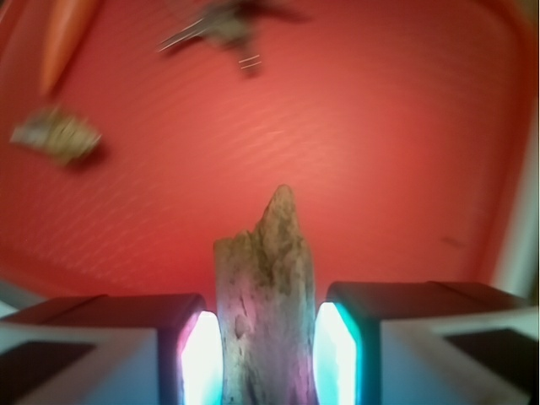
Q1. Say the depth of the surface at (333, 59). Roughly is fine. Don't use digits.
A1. Seventeen centimetres

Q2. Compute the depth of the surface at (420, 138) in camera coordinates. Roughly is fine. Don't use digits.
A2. Seventeen centimetres

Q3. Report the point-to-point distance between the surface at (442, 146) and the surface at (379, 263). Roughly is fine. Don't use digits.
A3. Eight centimetres

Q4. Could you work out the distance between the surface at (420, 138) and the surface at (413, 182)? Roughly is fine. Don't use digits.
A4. Three centimetres

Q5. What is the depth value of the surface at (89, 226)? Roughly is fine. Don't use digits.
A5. Seventeen centimetres

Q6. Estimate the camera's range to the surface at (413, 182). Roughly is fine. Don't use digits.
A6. Seventeen centimetres

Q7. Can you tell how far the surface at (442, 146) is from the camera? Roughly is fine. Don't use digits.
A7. Seventeen centimetres

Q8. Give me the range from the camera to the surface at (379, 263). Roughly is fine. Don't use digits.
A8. Seventeen centimetres

